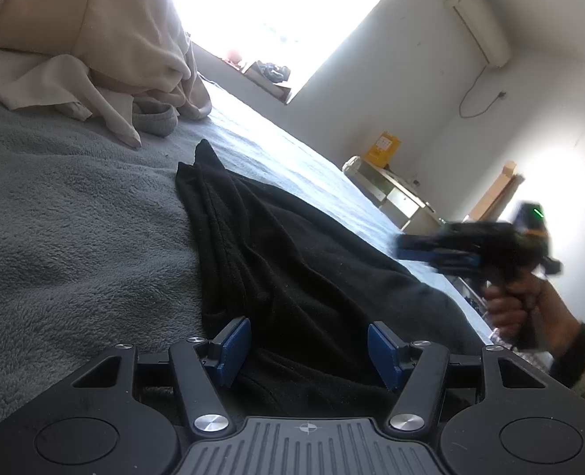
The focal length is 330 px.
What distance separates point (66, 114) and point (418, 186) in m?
2.566

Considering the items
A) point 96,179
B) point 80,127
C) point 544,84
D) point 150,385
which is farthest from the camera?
point 544,84

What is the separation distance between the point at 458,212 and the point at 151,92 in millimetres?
2269

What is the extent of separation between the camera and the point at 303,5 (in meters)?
2.159

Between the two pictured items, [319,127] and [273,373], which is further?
[319,127]

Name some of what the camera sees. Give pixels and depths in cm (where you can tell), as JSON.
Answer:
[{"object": "black garment", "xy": [291, 264]}, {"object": "air conditioner", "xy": [478, 26], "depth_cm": 195.5}]

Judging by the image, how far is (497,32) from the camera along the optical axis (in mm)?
2008

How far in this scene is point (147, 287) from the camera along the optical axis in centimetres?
13.4

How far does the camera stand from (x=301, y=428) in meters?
0.061

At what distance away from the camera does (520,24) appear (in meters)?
1.899

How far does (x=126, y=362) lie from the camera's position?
0.259 feet

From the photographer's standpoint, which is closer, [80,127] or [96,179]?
[96,179]

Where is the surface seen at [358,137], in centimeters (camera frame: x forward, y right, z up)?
(237.4, 48.3, 74.6)

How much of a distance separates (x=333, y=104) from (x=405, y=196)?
821 millimetres

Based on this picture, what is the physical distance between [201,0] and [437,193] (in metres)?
2.321

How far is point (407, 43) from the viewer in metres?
2.067

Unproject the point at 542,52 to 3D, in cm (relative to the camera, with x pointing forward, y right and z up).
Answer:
(191.1, 211.4, 164.1)

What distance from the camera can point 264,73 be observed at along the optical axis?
84.06 inches
